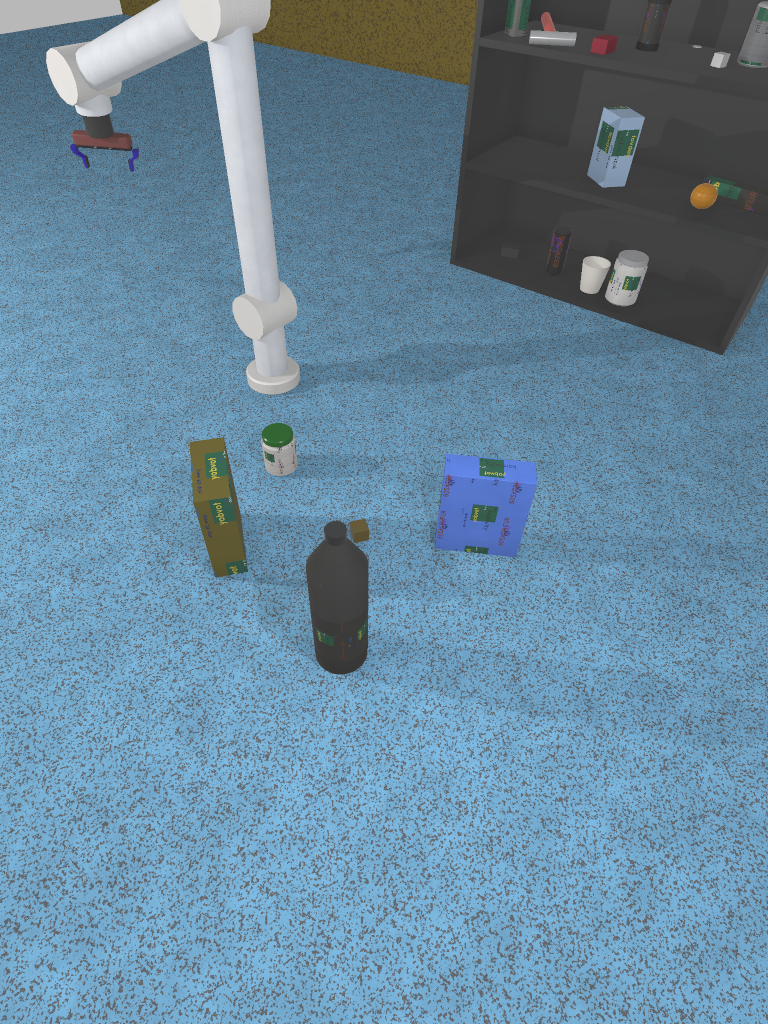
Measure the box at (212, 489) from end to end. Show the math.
True span ~ 24.7 cm
Edge pixels: (202, 440), (231, 574)
Apparent span = sqrt((231 - 202)**2 + (574 - 440)**2) = 137 px
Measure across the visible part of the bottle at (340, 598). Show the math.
True span ~ 8.2 cm
Edge pixels: (309, 598), (367, 598)
Apparent span = 367 - 309 = 58 px
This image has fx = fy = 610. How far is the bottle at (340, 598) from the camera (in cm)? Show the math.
Distance = focal length * true span / apparent span = 610 * 8.2 / 58 = 86.2 cm
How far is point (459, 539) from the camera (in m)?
1.157
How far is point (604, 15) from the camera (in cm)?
163.3
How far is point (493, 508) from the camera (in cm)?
108.5
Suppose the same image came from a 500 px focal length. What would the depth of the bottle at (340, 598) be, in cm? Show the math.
Distance = focal length * true span / apparent span = 500 * 8.2 / 58 = 70.7 cm
